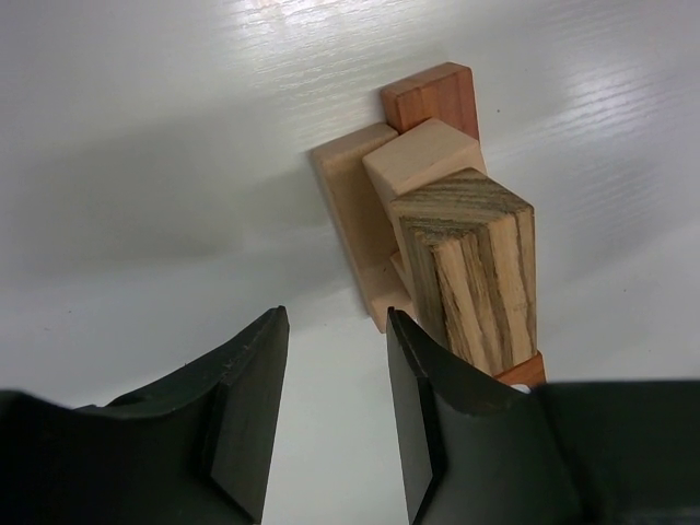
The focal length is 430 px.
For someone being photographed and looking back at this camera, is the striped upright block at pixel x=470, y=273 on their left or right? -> left
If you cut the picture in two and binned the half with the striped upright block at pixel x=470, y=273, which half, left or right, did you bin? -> right
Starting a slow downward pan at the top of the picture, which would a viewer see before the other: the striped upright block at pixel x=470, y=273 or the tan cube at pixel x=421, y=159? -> the tan cube
